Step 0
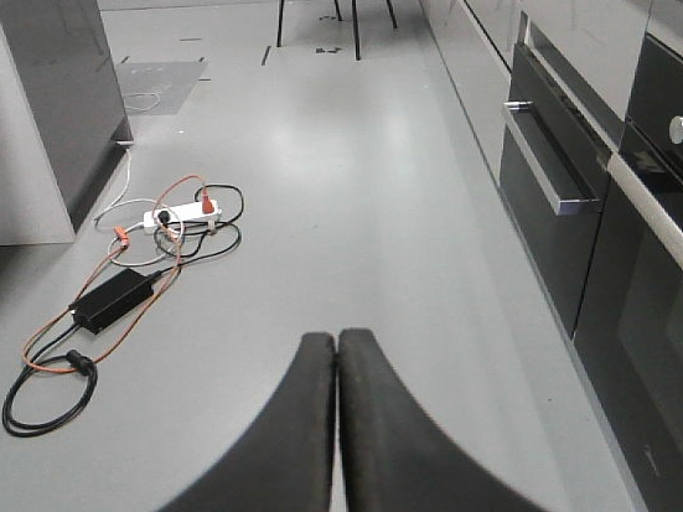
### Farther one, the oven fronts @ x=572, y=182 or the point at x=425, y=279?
the point at x=425, y=279

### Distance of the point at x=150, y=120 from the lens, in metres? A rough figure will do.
about 2.4 m

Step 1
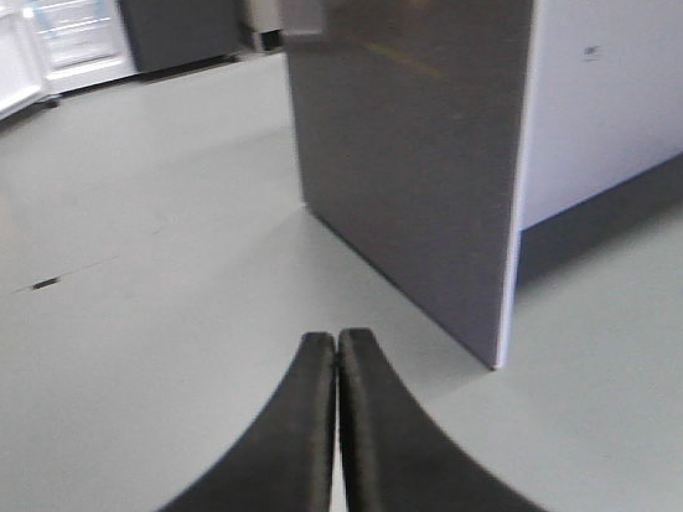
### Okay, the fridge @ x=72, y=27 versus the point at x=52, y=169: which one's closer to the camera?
the point at x=52, y=169

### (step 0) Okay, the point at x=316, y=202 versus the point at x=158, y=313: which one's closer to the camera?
the point at x=158, y=313

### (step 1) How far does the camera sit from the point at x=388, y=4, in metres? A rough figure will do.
about 1.1 m

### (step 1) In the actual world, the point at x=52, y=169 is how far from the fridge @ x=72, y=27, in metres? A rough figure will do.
about 0.8 m

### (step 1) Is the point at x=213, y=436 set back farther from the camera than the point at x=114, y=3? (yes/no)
no

